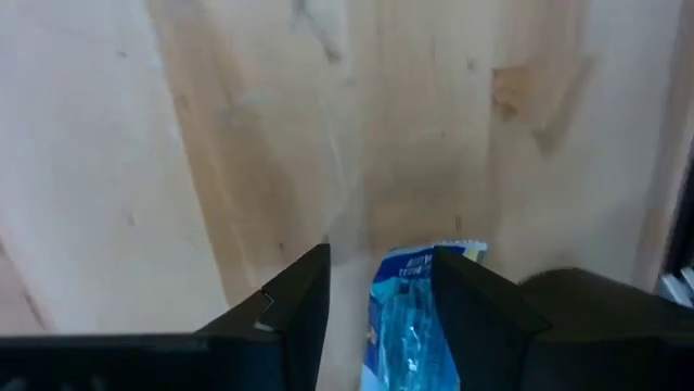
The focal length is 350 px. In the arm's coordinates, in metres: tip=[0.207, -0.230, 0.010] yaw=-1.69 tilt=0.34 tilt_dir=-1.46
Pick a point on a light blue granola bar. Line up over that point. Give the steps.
Light blue granola bar: at (409, 318)
Where the gripper would land: (382, 260)
Offset right in the image: about 0.004 m
Offset up in the image: about -0.015 m
Image right, in the arm's axes = (cos(yaw), sin(yaw)) = (cos(-1.69), sin(-1.69)) = (-0.119, -0.993)
Image up, in the arm's axes = (-sin(yaw), cos(yaw)) = (0.993, -0.119)
Move = offset right * image right + offset up * image up = 0.004 * (-0.119, -0.993) + (-0.015) * (0.993, -0.119) = (-0.015, -0.002) m
Goal = tip + move = (0.207, -0.230) + (-0.015, -0.002) = (0.192, -0.232) m
Length of the move = sqrt((-0.015)^2 + (-0.002)^2) = 0.015 m
Lined up before the move (within 0.02 m)? 0.015 < 0.02, so yes
